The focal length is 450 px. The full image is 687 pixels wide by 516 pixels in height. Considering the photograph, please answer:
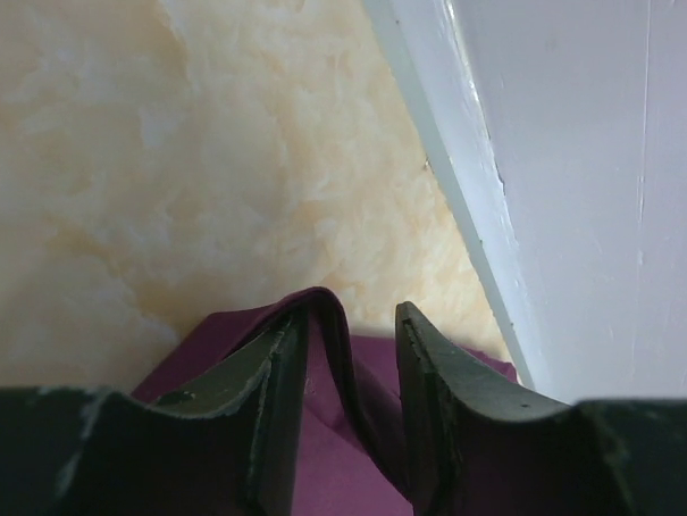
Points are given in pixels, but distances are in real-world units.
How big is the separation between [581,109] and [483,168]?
0.238ft

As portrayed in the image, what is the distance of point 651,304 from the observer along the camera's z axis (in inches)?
11.58

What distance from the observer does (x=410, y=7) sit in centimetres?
19.4

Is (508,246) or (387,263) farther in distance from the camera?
(508,246)

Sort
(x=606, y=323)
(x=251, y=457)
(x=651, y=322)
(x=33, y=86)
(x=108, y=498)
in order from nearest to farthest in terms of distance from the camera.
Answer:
(x=108, y=498) < (x=251, y=457) < (x=33, y=86) < (x=651, y=322) < (x=606, y=323)

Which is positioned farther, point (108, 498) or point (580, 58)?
point (580, 58)

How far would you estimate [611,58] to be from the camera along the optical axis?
0.594 ft

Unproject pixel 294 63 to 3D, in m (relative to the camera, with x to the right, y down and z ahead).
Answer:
(-0.017, -0.068, 0.155)

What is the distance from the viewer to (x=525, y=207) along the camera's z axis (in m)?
0.29

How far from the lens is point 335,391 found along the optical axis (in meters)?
0.20

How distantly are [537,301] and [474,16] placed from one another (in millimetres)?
251

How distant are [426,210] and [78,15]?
173mm

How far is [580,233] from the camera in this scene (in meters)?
0.28

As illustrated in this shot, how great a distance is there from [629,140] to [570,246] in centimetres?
10.0

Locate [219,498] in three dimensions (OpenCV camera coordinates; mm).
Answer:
(-17, 33, 61)

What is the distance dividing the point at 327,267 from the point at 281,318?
0.226 feet

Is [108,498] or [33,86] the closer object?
[108,498]

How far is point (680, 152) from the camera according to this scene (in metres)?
0.20

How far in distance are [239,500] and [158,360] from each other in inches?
3.41

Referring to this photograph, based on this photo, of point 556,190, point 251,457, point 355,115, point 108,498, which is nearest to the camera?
point 108,498

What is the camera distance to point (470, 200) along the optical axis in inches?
10.99

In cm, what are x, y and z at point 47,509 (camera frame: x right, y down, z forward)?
(-2.0, 1.7, 3.0)

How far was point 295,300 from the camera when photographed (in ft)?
0.47
